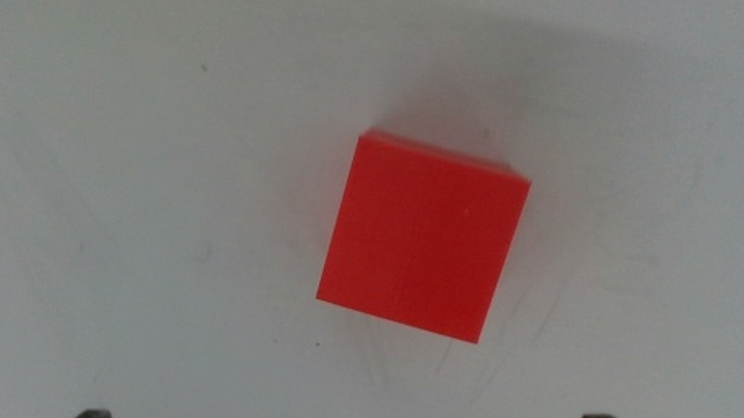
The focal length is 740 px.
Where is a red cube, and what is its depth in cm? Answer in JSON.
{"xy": [432, 204], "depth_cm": 20.3}
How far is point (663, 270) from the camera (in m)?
0.251
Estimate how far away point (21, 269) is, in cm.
27.7
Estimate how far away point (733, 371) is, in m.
0.258
